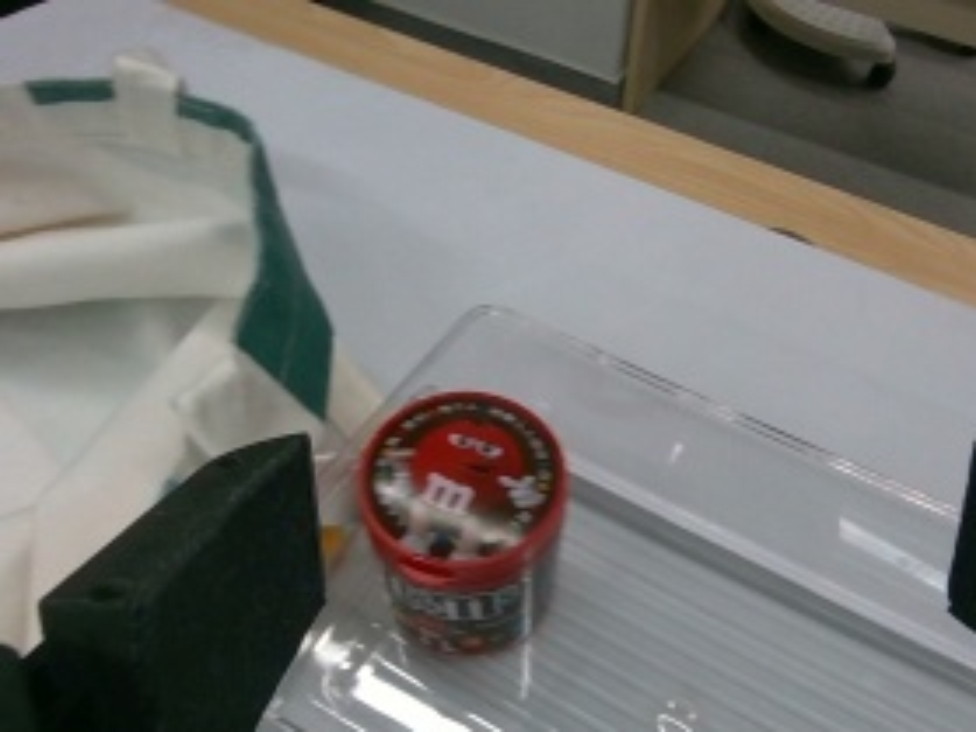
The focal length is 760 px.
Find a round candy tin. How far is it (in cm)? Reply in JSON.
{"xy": [463, 481], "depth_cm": 22.8}
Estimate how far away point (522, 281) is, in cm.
39.9
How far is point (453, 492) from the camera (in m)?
0.226
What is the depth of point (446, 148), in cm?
46.4
